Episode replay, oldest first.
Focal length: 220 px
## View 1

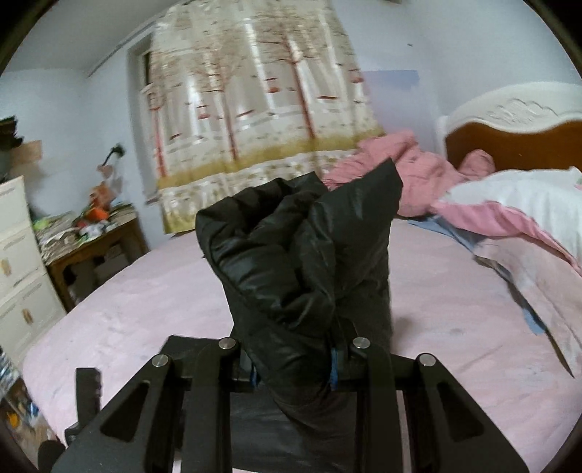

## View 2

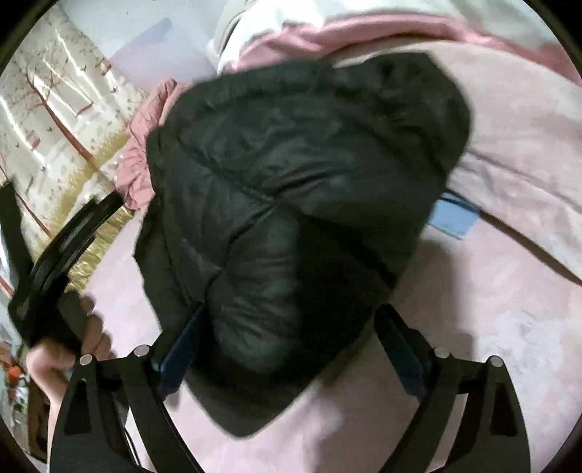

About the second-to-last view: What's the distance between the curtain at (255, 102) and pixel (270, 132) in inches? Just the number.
9.3
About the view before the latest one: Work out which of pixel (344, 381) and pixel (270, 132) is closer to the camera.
pixel (344, 381)
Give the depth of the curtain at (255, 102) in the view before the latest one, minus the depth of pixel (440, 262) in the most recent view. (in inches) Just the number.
40.7
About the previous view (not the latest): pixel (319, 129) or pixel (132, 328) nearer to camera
pixel (132, 328)
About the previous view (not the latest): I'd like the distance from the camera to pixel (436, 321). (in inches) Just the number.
13.4
